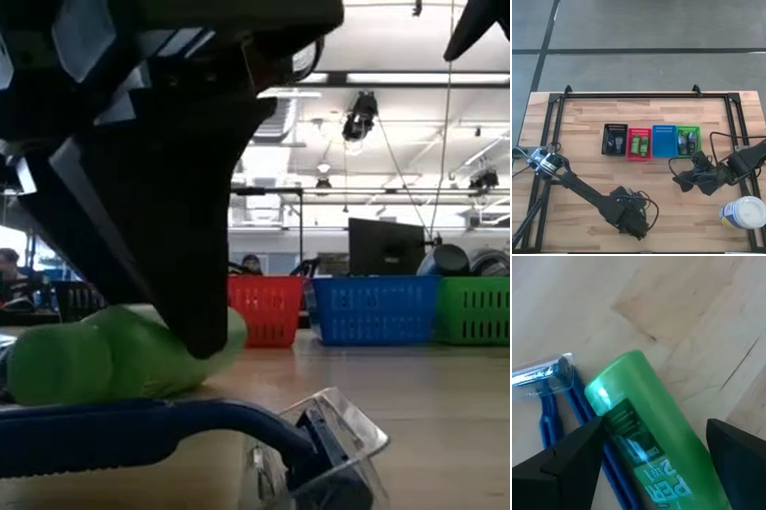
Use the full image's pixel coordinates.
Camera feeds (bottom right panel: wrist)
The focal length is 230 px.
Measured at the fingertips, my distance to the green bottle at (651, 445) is 1.2 cm.
